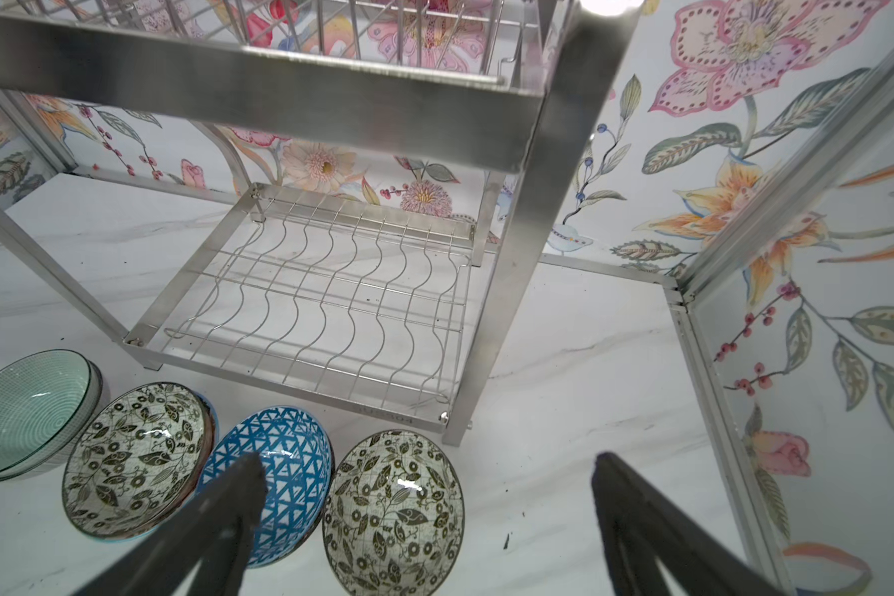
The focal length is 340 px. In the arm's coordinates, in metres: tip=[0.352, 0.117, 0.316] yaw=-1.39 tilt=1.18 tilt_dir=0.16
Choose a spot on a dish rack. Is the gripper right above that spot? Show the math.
Dish rack: at (326, 300)
Spot straight below the gripper: (406, 549)
Error right in the picture: about -0.124 m
Error up in the picture: about 0.274 m
Picture right, in the arm's axes = (cos(yaw), sin(yaw)) = (cos(-1.39), sin(-1.39)) = (0.180, -0.984)
Picture up, in the arm's axes = (-sin(yaw), cos(yaw)) = (0.984, 0.180)
Move = error right * picture right + error up * picture up = -0.124 * (0.180, -0.984) + 0.274 * (0.984, 0.180) = (0.247, 0.171) m
Goal = tip + move = (0.352, 0.117) + (0.247, 0.171) = (0.599, 0.288) m
Distance to move = sqrt(0.247^2 + 0.171^2) = 0.300 m
Lined up (within 0.02 m)? 0.300 >= 0.02, so no
